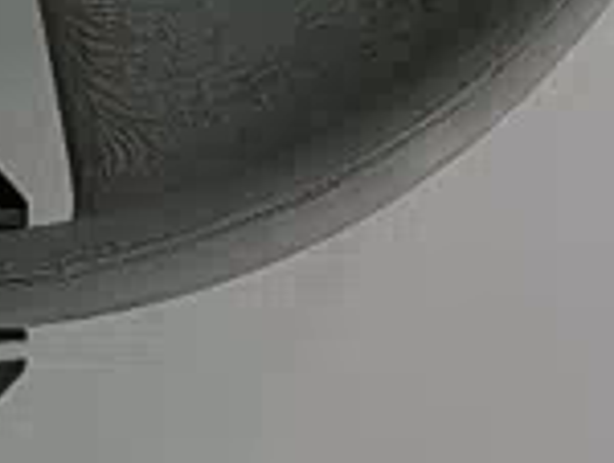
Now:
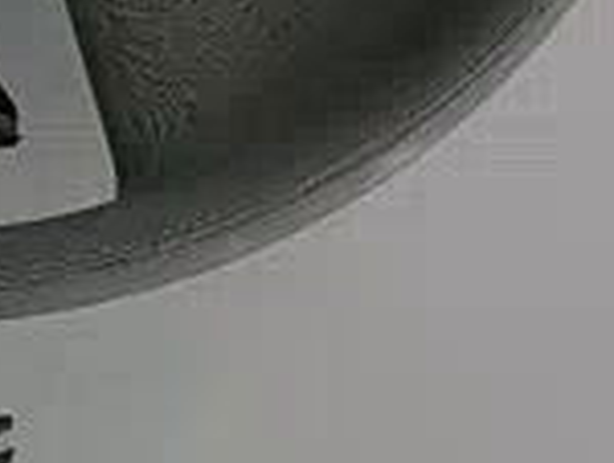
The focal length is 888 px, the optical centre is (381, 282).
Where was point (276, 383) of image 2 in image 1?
[342, 306]
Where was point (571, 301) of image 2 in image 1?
[595, 234]
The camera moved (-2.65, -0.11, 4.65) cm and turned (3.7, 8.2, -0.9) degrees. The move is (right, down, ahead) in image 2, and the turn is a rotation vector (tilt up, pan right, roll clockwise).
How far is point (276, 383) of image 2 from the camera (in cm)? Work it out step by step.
Same point in image 1: (342, 306)
Lens distortion: small
With the camera's turn undone = (342, 306) rotated by (-3.7, -8.2, 0.9) degrees = (212, 363)
Disparity in x = 212 - 276 = -64 px
Pixels from centre = 212 - 381 = -169 px
Depth = (focal length · move right - pixels from centre · move ahead) / disparity = (888 · (-2.65) - (-169) · 4.65) / (-64) = (-2353.2 - (-785.85)) / (-64) = -1567.35 / (-64) = 24.5 cm
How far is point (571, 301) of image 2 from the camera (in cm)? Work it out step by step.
Same point in image 1: (595, 234)
Lens distortion: small
With the camera's turn undone = (595, 234) rotated by (-3.7, -8.2, 0.9) degrees = (464, 294)
Disparity in x = 464 - 571 = -107 px
Pixels from centre = 464 - 381 = 83 px
Depth = (focal length · move right - pixels from centre · move ahead) / disparity = (888 · (-2.65) - 83 · 4.65) / (-107) = (-2353.2 - 385.95) / (-107) = -2739.15 / (-107) = 25.6 cm
